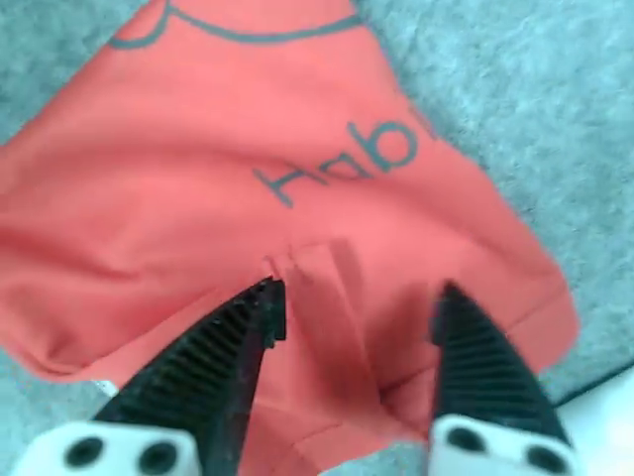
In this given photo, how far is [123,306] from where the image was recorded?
143 millimetres

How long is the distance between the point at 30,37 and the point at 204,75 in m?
0.058

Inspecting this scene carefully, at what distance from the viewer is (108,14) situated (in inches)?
5.15

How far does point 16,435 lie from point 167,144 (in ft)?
0.583

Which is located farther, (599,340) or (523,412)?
(599,340)

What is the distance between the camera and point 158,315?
5.75 inches

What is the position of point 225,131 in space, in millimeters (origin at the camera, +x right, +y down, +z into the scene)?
(-24, -29, 129)

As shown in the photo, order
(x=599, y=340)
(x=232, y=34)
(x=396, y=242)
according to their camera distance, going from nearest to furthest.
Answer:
1. (x=232, y=34)
2. (x=396, y=242)
3. (x=599, y=340)

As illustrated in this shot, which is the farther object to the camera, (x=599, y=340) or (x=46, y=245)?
(x=599, y=340)

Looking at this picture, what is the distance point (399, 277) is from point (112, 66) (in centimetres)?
10.4

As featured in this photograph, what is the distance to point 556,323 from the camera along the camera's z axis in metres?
0.155

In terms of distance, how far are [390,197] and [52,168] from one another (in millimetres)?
99

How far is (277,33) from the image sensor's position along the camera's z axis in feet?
0.393

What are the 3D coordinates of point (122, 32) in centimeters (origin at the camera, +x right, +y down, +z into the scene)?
(-5.1, -5.4, 12.3)

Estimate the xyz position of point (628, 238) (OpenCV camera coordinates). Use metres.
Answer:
(0.112, 0.002, 0.159)

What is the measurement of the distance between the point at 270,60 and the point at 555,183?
10.1cm

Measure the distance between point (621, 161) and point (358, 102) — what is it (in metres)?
0.090

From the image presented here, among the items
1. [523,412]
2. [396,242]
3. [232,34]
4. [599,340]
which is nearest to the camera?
[523,412]

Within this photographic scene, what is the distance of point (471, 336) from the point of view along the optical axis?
0.108 metres

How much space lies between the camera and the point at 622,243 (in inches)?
6.28

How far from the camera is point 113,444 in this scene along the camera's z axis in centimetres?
7.3

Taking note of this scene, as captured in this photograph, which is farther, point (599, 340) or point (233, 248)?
point (599, 340)

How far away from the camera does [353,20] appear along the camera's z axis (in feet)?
0.399
